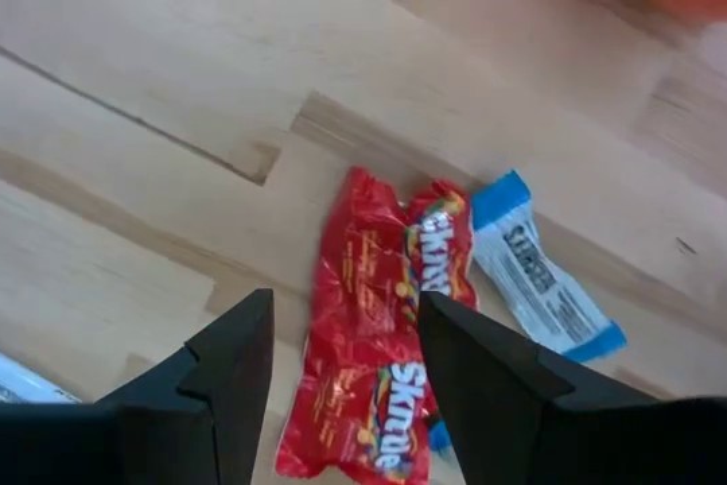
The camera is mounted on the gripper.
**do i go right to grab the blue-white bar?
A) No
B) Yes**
B

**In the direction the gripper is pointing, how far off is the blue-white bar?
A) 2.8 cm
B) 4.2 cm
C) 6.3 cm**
C

